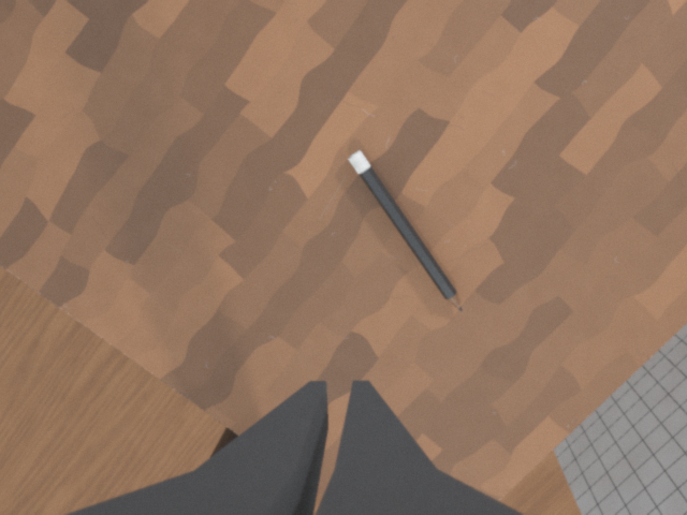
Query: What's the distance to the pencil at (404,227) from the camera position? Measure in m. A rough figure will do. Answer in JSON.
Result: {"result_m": 0.37}
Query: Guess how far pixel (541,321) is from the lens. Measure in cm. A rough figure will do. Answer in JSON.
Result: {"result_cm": 38}
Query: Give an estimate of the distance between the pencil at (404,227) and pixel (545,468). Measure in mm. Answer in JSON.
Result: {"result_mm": 1053}
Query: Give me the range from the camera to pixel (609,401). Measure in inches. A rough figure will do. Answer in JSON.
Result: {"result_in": 36}
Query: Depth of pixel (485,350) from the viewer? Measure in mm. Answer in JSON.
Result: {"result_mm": 393}
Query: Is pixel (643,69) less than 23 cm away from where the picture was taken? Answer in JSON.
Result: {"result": false}
